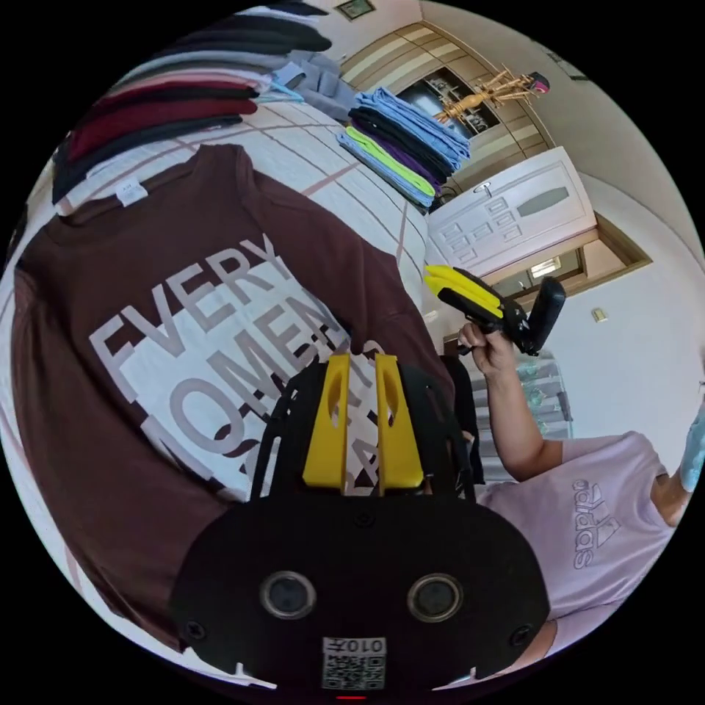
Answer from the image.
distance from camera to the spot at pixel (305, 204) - 23 cm.
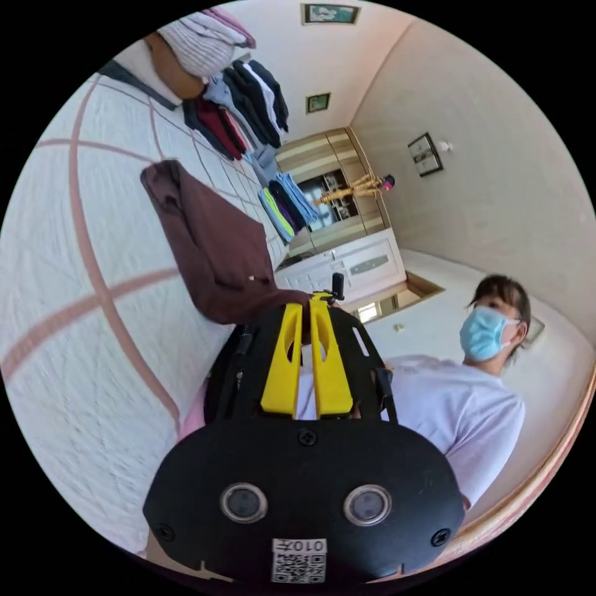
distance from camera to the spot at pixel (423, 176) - 213 cm.
